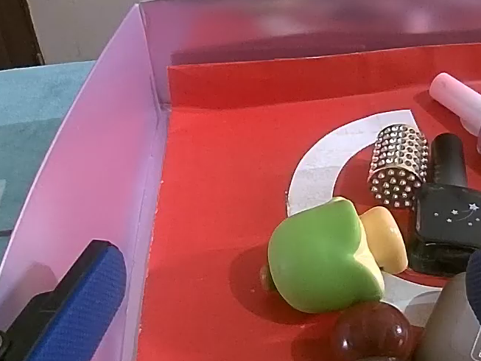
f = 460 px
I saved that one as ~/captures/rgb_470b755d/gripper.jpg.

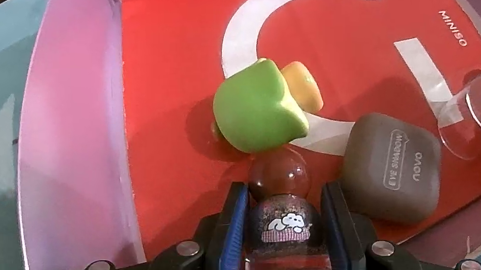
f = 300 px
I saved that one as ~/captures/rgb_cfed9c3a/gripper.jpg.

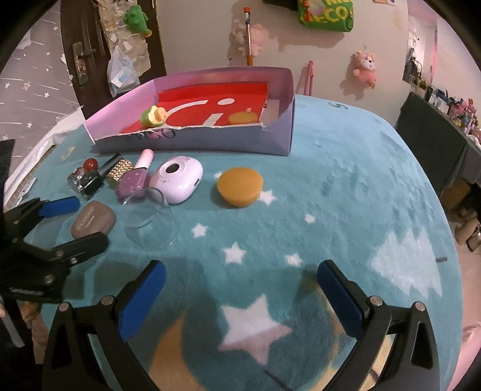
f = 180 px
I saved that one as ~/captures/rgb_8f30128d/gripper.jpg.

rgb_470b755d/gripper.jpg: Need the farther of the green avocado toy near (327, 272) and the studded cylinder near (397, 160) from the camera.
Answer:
That would be the studded cylinder.
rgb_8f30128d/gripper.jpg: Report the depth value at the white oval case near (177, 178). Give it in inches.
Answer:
Roughly 5.9 in.
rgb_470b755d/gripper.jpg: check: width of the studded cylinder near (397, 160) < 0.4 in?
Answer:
nope
